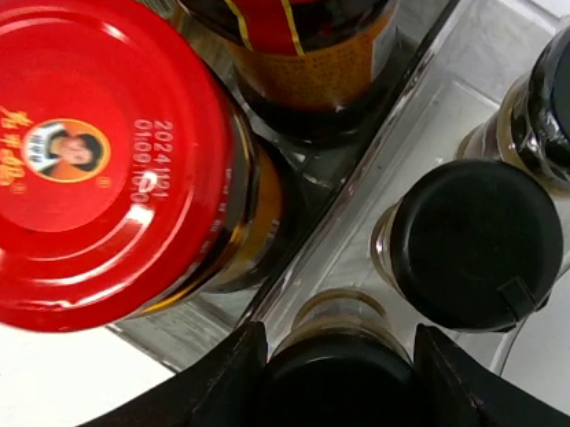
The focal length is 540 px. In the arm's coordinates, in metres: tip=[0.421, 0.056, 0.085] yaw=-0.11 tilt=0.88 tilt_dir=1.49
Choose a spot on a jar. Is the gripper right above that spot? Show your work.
Jar: pixel (88, 180)
Spot straight below the gripper: (338, 335)
Gap right in the image ≈ -0.041 m
Gap up in the image ≈ 0.034 m
Image right, in the arm's axes = (cos(yaw), sin(yaw)) = (cos(-0.11), sin(-0.11)) = (0.994, -0.110)
Image up, in the arm's axes = (-sin(yaw), cos(yaw)) = (0.110, 0.994)
Move = gap right · image right + gap up · image up = -0.041 · (0.994, -0.110) + 0.034 · (0.110, 0.994) = (-0.037, 0.038) m
Goal = tip + move = (0.421, 0.056) + (-0.037, 0.038) = (0.384, 0.094) m
Length of the move = √((-0.037)² + 0.038²) = 0.053 m
Lined up (within 0.02 m)? 0.053 ≥ 0.02, so no
